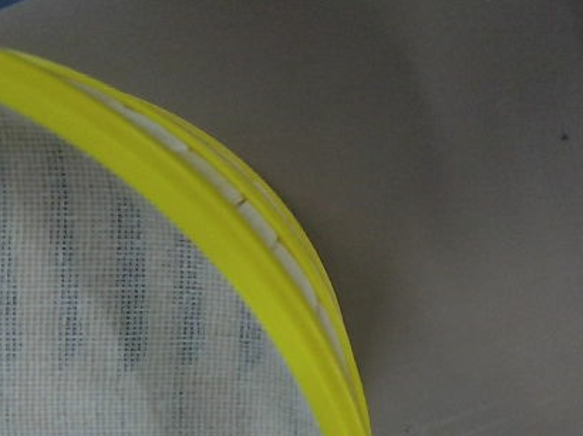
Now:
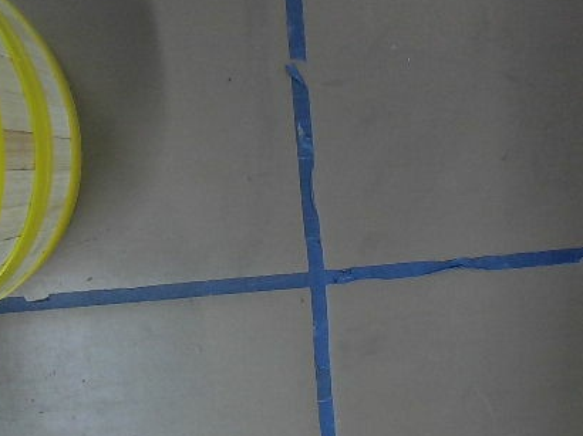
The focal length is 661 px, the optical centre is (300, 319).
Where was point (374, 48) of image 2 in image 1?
out of view
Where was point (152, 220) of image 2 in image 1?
[475, 394]
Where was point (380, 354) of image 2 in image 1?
out of view
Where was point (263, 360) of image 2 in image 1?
out of view
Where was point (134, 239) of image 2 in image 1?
[450, 429]
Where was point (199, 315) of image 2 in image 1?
out of view
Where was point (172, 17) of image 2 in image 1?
[452, 60]
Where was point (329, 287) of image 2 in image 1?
out of view
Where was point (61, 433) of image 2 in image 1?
out of view
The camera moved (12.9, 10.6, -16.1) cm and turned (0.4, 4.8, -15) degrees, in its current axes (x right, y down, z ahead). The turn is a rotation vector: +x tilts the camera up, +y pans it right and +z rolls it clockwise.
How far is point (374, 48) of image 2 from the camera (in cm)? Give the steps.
Same point in image 1: out of view, so can't triangulate
Depth by eye ≈ 39.6 cm
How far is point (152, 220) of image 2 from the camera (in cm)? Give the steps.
Same point in image 1: (475, 394)
Lens distortion: small
Without the rotation = (475, 394) rotated by (-0.4, -4.8, 15) degrees = (392, 432)
Parallax in x = 392 - 152 = 240 px
Pixels from centre = 392 - 300 = 92 px
Depth = (focal length * move right - pixels from centre * move ahead) / parallax = (661 * 12.9 - 92 * (-16.1)) / 240 = (8526.9 - (-1481.2)) / 240 = 10008.1 / 240 = 41.7 cm
